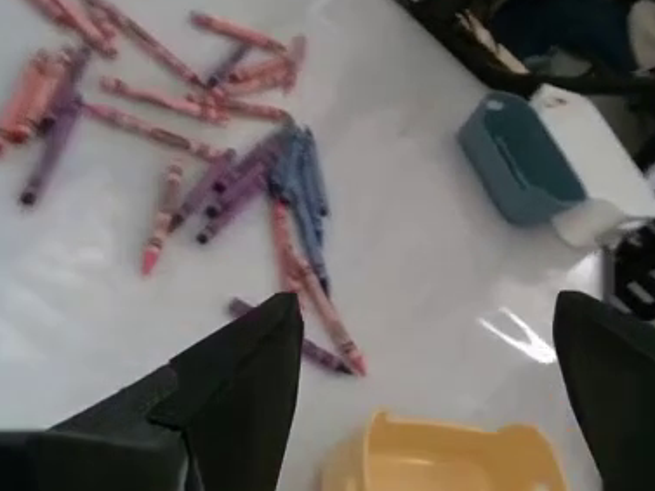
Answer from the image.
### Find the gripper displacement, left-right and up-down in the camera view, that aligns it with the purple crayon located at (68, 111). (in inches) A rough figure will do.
8 inches left and 0 inches up

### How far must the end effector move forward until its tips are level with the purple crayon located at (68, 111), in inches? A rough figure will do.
Roughly 9 inches

